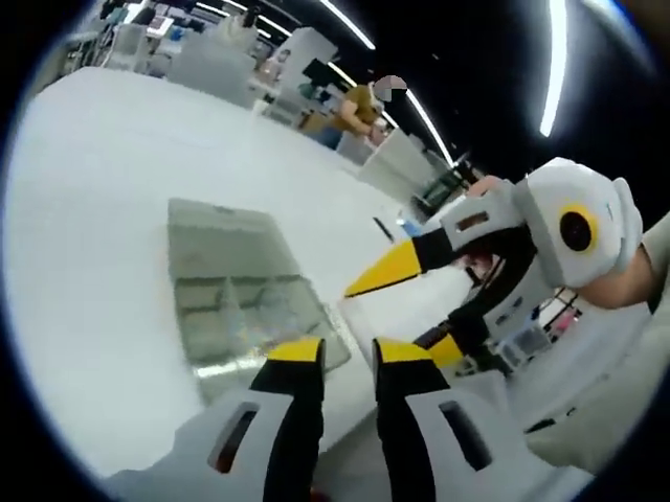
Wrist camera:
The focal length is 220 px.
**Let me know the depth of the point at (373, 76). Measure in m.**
3.550

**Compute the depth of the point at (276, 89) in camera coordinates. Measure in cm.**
230.3

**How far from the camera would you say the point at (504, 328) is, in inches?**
4.3

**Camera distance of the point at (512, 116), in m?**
2.340

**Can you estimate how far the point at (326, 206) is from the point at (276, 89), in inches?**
106.0

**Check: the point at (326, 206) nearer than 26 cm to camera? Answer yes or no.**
No.

